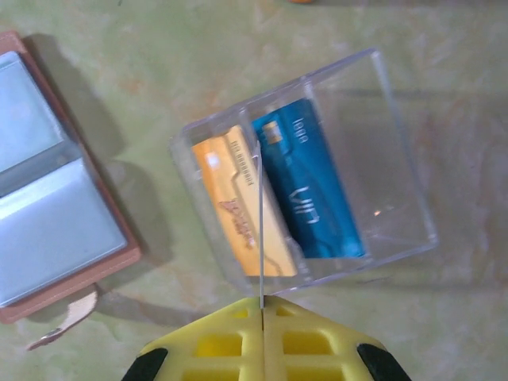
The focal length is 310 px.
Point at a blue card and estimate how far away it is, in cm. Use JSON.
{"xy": [309, 191], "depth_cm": 16.3}
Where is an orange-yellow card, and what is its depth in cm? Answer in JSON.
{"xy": [239, 206], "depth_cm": 17.8}
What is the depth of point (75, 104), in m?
0.195
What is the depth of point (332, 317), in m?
0.226
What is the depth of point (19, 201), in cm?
18.9
